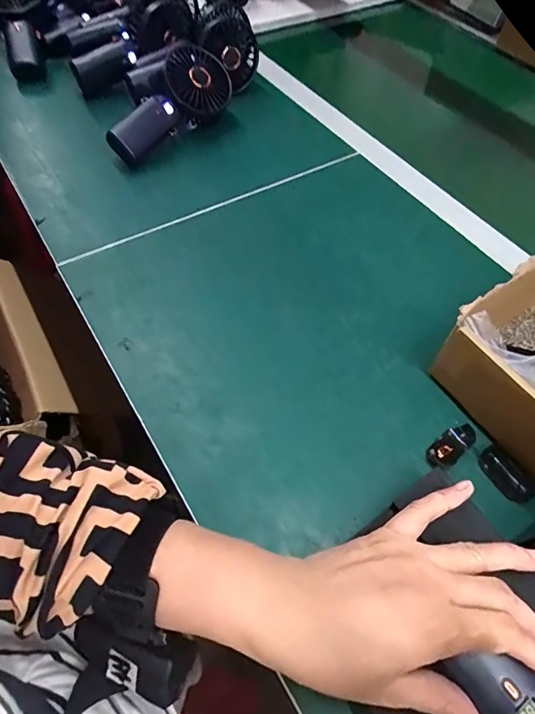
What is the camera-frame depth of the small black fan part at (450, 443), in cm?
35.9
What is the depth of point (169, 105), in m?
0.593
